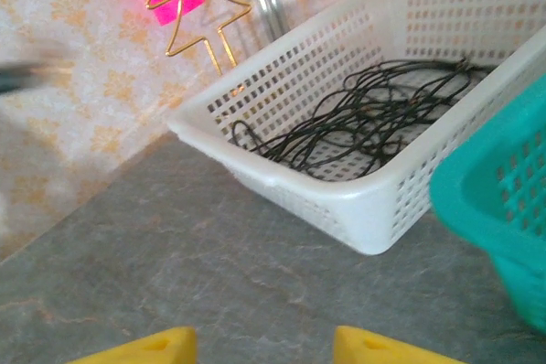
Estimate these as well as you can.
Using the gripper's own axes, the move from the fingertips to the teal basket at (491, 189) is 11 cm right, 0 cm up and 9 cm forward.
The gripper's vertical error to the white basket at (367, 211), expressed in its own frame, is 2 cm down.
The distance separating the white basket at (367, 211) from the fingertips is 14 cm.
